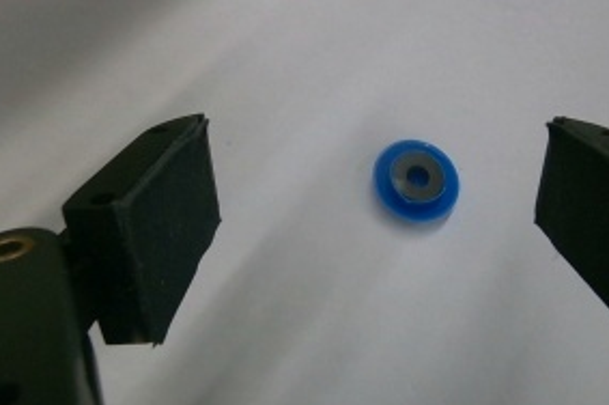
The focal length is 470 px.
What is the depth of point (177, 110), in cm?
15.9
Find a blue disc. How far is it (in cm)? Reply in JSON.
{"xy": [416, 177], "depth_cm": 15.8}
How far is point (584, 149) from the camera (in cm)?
9.4
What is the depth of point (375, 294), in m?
0.145
